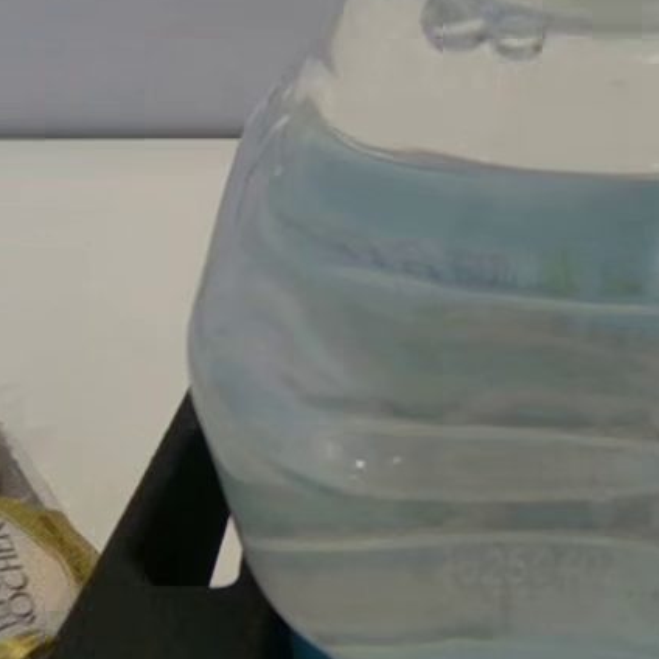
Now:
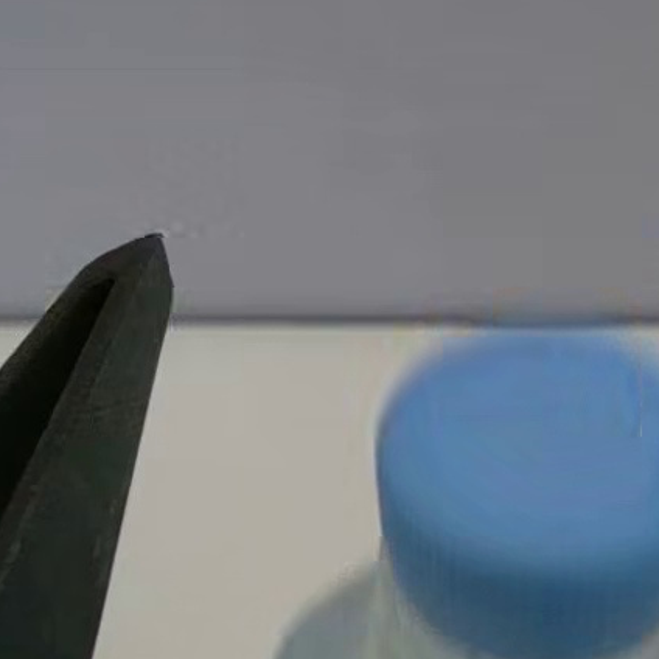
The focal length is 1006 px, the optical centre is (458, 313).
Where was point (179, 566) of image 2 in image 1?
[179, 363]
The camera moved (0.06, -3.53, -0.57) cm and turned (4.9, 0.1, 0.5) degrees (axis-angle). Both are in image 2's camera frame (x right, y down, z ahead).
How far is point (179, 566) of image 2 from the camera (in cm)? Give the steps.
In image 1: (179, 363)
Lens distortion: small
With the camera's turn undone = (179, 363) rotated by (-4.9, -0.1, -0.5) degrees = (176, 452)
Parallax in y = 452 - 566 = -114 px
Pixels from centre = 452 - 313 = 139 px
Depth = (focal length * move down - pixels from centre * move ahead) / parallax = (1006 * (-3.53) - 139 * (-0.57)) / (-114) = (-3551.18 - (-79.23)) / (-114) = -3471.95 / (-114) = 30.5 cm
